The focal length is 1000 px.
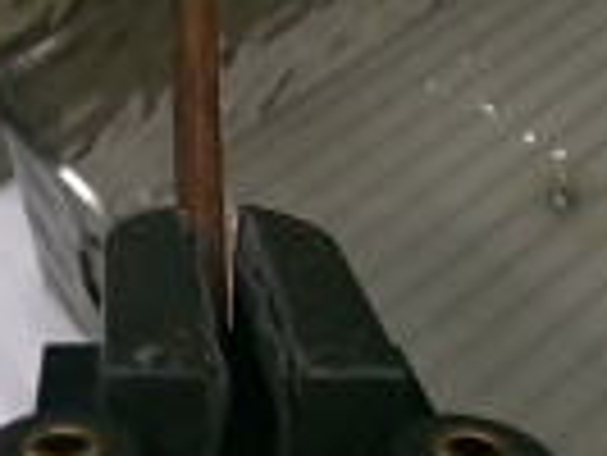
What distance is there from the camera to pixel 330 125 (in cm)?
30.4

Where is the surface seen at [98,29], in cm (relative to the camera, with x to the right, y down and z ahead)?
(-4.6, -4.5, 21.9)

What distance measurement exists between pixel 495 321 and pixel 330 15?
0.097 meters

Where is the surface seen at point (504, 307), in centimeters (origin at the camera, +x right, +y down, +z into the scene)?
(5.0, 2.1, 27.3)

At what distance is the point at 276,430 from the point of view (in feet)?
0.250

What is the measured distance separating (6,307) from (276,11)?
10.9 centimetres

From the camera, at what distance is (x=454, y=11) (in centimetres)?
33.5

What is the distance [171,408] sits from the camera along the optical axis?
7.2 cm

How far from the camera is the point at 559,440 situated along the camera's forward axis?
0.836 feet

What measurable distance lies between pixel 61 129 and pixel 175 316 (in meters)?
0.162

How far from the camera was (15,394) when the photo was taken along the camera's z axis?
24.7cm

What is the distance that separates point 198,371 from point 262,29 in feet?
0.687

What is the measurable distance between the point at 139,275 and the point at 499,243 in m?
0.210

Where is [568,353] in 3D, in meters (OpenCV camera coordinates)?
(0.064, 0.032, 0.268)

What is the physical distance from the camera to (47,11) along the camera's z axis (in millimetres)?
243

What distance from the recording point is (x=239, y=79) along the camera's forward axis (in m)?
0.280

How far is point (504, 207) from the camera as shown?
291 mm
